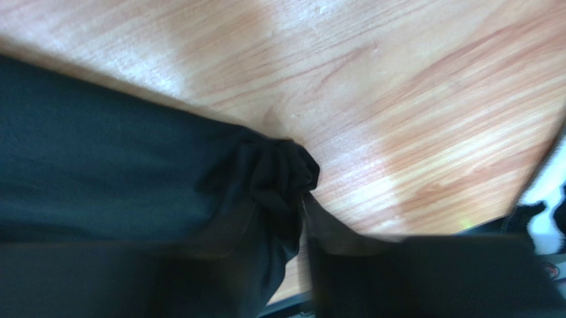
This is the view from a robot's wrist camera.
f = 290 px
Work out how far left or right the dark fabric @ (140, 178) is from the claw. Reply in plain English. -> Lining my fingers up with the dark fabric @ (140, 178) takes a sideways move of 6.5 cm left.
